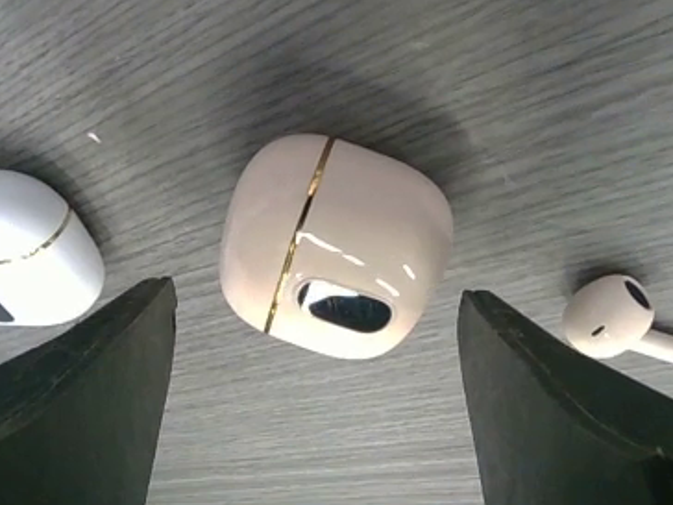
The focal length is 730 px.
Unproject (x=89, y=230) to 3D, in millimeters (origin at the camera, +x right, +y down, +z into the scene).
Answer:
(-64, -6, 185)

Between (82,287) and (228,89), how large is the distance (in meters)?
0.068

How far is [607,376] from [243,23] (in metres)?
0.085

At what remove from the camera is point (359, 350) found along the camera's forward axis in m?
0.154

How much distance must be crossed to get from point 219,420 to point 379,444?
0.181ft

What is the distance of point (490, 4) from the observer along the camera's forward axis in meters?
0.115

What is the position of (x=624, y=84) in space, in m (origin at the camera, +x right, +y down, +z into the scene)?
(0.048, -0.028, 0.120)

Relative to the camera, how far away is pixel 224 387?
227 mm

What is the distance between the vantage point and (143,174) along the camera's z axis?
0.542 feet

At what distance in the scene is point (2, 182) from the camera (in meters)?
0.164

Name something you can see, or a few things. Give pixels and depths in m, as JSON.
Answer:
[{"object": "pink case", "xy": [335, 245], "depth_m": 0.131}]

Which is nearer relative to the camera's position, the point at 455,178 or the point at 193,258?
the point at 455,178

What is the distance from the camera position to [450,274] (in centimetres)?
16.5

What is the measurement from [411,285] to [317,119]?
0.037 metres

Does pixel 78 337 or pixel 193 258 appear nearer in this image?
pixel 78 337

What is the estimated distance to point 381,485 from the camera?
24.9 centimetres

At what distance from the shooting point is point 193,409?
244 millimetres

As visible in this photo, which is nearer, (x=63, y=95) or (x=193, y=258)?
(x=63, y=95)
